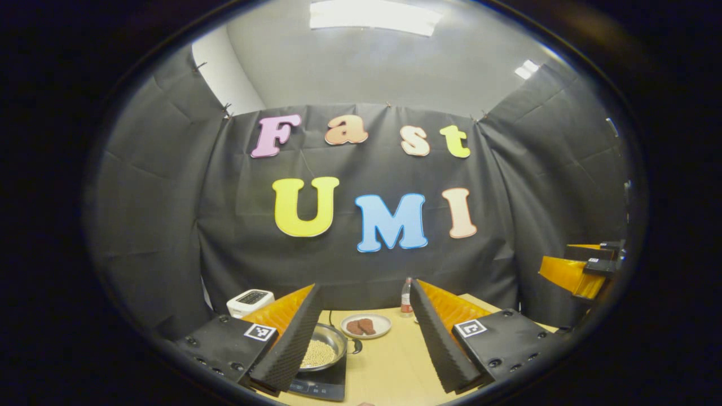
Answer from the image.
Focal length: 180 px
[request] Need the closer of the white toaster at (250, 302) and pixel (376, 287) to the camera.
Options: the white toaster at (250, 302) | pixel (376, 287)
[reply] the white toaster at (250, 302)
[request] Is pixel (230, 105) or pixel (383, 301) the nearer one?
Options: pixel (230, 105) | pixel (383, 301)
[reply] pixel (383, 301)
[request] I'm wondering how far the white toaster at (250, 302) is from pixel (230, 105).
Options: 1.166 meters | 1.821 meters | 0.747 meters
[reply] 1.821 meters
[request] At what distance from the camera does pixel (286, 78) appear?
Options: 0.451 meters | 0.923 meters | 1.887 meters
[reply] 1.887 meters
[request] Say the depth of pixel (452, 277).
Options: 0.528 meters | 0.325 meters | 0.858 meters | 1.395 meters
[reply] 0.858 meters
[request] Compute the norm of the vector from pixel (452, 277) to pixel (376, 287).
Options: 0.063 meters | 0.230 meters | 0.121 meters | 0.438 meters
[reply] 0.438 meters
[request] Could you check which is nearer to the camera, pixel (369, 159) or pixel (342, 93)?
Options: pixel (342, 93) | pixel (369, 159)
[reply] pixel (369, 159)
